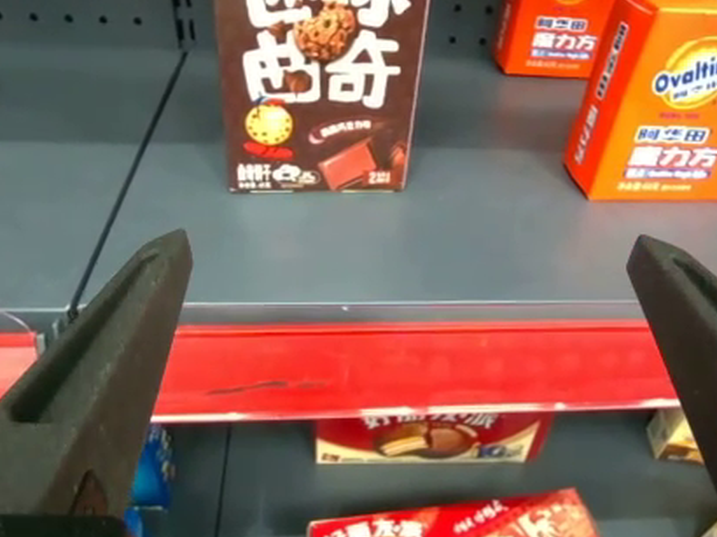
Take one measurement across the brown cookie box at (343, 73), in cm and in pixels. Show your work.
Physical size ~ 9.4 cm
Opposite edges: (221, 73), (418, 73)
Size in the image = 418 - 221 = 197 px
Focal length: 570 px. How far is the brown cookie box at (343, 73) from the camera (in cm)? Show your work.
Depth = focal length * physical size / size in the image = 570 * 9.4 / 197 = 27.2 cm
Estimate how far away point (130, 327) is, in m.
0.092
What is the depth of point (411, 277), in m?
0.256
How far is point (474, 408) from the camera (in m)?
0.253
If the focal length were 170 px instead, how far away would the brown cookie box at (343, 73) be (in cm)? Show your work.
Depth = focal length * physical size / size in the image = 170 * 9.4 / 197 = 8.1 cm
